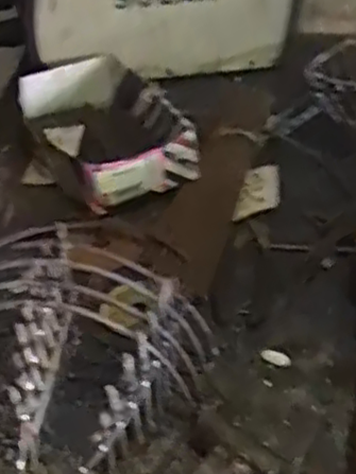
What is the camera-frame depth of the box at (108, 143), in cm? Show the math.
Opposite edges: (40, 162), (185, 115)
Real size across the line of sight ~ 17.7 cm
Apparent size = sqrt((185 - 40)**2 + (162 - 115)**2) = 152 px
Focal length ~ 720 px
Depth = focal length * real size / apparent size = 720 * 17.7 / 152 = 83.8 cm
